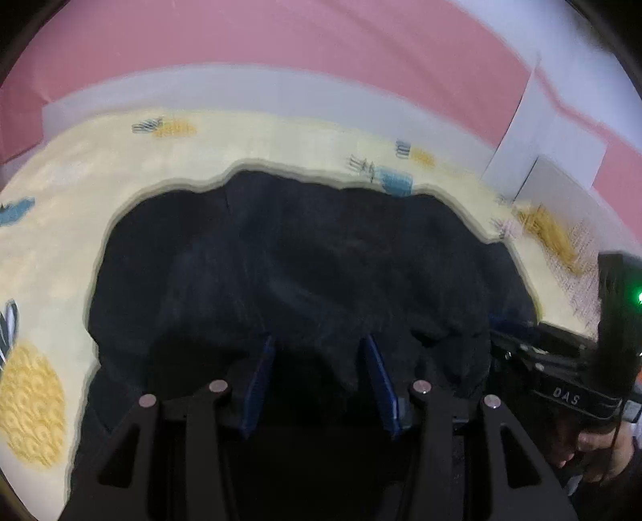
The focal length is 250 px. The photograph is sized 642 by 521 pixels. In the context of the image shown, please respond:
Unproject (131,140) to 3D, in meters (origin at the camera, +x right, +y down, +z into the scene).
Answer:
(-0.389, -0.286, 0.359)

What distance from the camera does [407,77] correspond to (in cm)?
50.7

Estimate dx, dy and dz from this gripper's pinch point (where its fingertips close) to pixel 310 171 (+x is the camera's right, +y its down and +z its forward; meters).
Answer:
(-0.008, -0.224, 0.296)

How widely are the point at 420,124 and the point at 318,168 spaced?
46.0 cm

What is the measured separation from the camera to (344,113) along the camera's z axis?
58.5cm

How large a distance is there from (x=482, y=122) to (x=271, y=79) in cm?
72.4

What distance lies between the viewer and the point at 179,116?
46.7cm

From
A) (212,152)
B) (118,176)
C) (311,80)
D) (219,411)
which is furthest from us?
(311,80)

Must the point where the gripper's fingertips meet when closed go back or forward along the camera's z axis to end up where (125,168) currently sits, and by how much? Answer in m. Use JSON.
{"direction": "forward", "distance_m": 0.170}

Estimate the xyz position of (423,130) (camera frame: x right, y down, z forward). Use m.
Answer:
(0.346, -0.463, 0.642)

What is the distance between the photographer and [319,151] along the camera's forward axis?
0.49 meters

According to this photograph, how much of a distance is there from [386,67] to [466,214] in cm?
45.8

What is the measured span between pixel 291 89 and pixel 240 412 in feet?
2.27

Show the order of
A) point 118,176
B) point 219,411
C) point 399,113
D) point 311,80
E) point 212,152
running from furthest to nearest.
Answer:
point 399,113, point 311,80, point 212,152, point 118,176, point 219,411

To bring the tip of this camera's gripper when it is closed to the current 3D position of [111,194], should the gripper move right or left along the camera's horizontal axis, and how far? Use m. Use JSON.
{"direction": "left", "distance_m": 0.294}

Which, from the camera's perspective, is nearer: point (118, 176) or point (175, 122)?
point (118, 176)

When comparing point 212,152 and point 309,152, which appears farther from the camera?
point 309,152

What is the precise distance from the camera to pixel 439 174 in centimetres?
63.8

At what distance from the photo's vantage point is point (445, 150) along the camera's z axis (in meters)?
0.70

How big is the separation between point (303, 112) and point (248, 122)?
158mm

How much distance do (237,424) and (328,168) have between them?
470 mm

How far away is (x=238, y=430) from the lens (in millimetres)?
60

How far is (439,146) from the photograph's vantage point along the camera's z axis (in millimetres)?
690

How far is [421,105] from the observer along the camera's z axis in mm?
577

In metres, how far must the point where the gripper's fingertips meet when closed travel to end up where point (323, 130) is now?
0.60

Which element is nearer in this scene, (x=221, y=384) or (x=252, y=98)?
(x=221, y=384)

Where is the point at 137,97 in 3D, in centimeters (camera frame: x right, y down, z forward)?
(-48.1, -48.0, 40.7)
